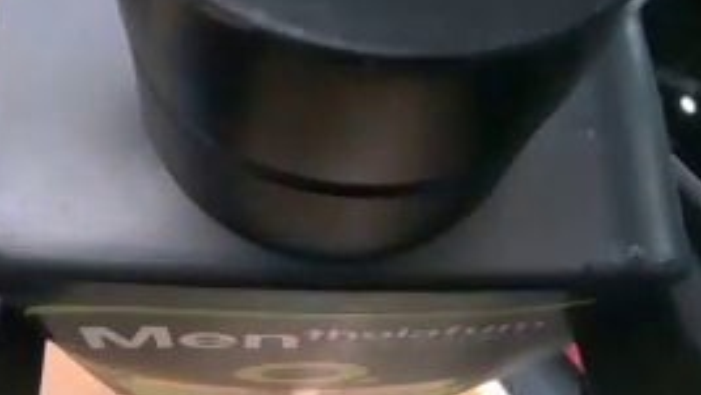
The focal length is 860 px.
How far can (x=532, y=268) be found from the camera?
3.02 inches

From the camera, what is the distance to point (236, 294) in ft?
0.241

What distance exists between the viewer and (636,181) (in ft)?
0.265

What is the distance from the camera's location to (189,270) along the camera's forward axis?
0.071m

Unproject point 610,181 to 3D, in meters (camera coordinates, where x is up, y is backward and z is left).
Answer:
(0.002, -0.080, -0.023)

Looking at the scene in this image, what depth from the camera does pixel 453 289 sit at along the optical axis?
0.076m

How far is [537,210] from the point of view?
3.07 inches

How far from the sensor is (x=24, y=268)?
69 mm

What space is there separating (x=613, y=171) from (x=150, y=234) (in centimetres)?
4.2

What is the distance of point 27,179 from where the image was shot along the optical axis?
71 mm

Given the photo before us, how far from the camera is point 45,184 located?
0.232 ft

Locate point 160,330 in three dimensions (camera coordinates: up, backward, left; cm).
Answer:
(-1.3, -8.6, 1.9)

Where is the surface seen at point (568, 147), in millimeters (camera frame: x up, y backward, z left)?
(5, -80, -19)
